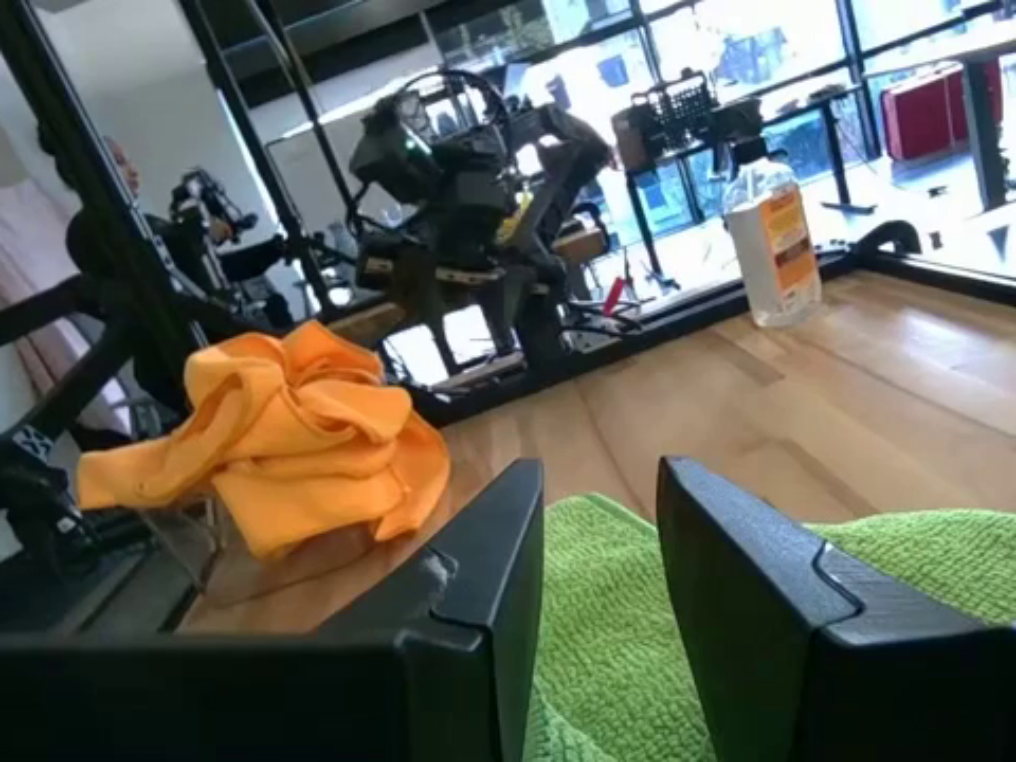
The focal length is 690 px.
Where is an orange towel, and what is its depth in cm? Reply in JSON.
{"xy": [307, 443], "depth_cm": 49.7}
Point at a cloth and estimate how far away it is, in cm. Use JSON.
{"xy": [7, 221], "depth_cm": 331.1}
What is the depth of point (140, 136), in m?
3.747
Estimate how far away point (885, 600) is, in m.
0.064
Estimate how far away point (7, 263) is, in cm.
320.6
